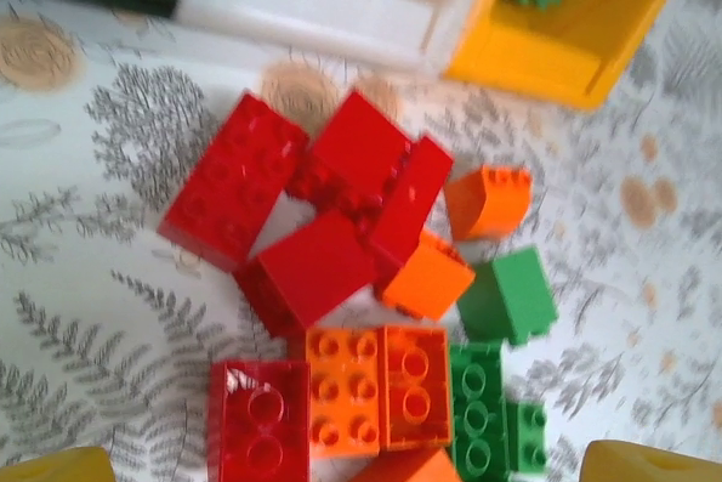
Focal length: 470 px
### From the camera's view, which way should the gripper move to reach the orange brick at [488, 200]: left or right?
right

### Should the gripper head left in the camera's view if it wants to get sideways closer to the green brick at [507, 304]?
no

